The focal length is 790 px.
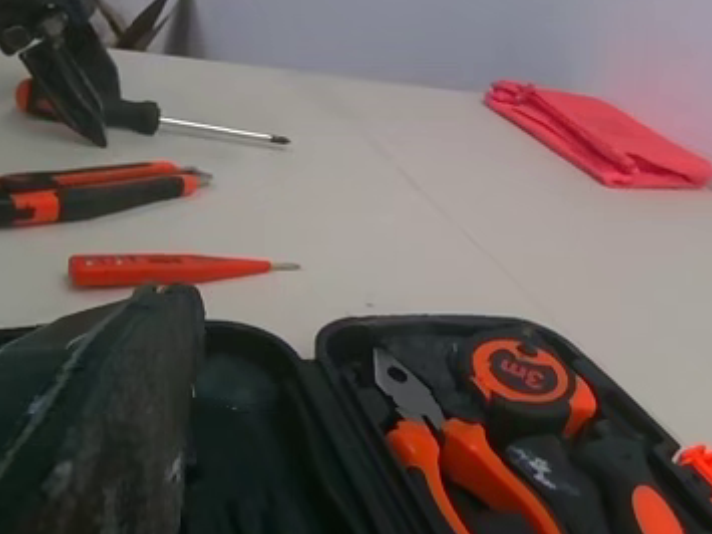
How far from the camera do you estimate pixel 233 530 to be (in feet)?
0.845

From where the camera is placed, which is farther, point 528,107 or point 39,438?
point 528,107

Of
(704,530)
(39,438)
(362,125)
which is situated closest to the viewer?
(39,438)

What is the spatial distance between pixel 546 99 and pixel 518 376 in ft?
1.864

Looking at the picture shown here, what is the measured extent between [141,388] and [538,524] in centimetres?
23.7

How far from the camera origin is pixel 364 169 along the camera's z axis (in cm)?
63.4

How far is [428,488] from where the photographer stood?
0.934 feet

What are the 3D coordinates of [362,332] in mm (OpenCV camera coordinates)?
(2, 30, 372)

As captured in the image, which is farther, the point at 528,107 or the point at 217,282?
the point at 528,107

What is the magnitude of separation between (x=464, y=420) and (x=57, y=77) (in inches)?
13.49

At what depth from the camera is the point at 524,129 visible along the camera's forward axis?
0.849m

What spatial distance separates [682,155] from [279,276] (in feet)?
1.816

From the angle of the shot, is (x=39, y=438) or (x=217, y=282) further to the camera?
(x=217, y=282)

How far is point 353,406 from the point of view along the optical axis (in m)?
0.314

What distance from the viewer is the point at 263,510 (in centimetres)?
26.8

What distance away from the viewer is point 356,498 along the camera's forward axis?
0.274 meters

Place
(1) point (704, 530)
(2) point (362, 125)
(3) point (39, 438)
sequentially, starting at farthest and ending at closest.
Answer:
(2) point (362, 125) > (1) point (704, 530) > (3) point (39, 438)

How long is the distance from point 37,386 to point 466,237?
20.16 inches

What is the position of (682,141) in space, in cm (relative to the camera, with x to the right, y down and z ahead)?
(36.4, -14.2, 85.7)

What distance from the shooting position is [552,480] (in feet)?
1.009

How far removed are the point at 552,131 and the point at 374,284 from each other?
1.414ft

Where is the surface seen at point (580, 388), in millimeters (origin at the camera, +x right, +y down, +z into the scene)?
(103, 56, 360)

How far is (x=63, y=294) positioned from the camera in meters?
0.395
